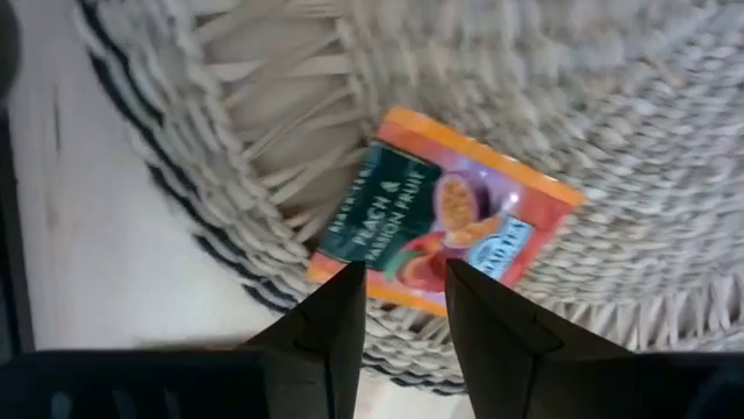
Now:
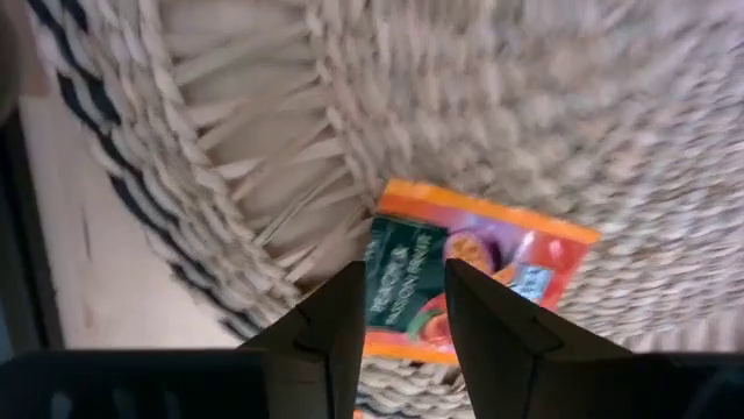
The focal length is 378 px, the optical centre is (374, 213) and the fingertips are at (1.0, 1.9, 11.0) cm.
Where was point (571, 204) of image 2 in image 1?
[563, 163]
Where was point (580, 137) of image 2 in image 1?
[584, 95]
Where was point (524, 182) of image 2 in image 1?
[522, 133]
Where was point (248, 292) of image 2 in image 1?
[229, 209]
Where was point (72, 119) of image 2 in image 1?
out of view
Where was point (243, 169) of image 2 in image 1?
[240, 72]
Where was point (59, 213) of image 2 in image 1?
[26, 89]
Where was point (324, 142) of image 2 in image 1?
[330, 57]
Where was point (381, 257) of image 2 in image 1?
[371, 187]
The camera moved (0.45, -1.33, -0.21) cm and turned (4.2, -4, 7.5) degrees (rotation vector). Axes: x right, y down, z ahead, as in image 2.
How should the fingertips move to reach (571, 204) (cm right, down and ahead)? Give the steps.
In image 1: (563, 163)
Lens distortion: small
With the camera's turn undone = (563, 163) rotated by (-4.2, 4, -7.5) degrees = (588, 163)
Disparity in y = 163 - 204 = -41 px
Pixels from centre = 163 - 213 = -50 px
Depth = (focal length * move down - pixels from centre * move ahead) / disparity = (378 * (-1.33) - (-50) * (-0.21)) / (-41) = (-502.74 - 10.5) / (-41) = -513.24 / (-41) = 12.5 cm
Right of the camera = (x - centre x) * depth / focal length = (571 - 374) * 12.5 / 378 = 6.5 cm
Down from the camera = (y - centre y) * depth / focal length = (204 - 213) * 12.5 / 378 = -0.3 cm
From the fingertips = (right, down, depth) - fingertips = (6.5, -0.3, 12.5) - (1.0, 1.9, 11.0) = (5.5, -2.2, 1.5) cm
Would closing now pinch that exact spot? no
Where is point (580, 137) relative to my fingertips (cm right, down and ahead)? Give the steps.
In image 1: (584, 95)
Lens distortion: small
With the camera's turn undone = (584, 95) rotated by (-4.2, 4, -7.5) degrees = (598, 92)
Disparity in y = 92 - 137 = -45 px
Pixels from centre = 92 - 213 = -121 px
Depth = (focal length * move down - pixels from centre * move ahead) / disparity = (378 * (-1.33) - (-121) * (-0.21)) / (-45) = (-502.74 - 25.41) / (-45) = -528.15 / (-45) = 11.7 cm
Right of the camera = (x - centre x) * depth / focal length = (580 - 374) * 11.7 / 378 = 6.4 cm
Down from the camera = (y - centre y) * depth / focal length = (137 - 213) * 11.7 / 378 = -2.4 cm
From the fingertips = (right, down, depth) - fingertips = (6.4, -2.4, 11.7) - (1.0, 1.9, 11.0) = (5.4, -4.3, 0.7) cm
Would closing now pinch that exact spot? no
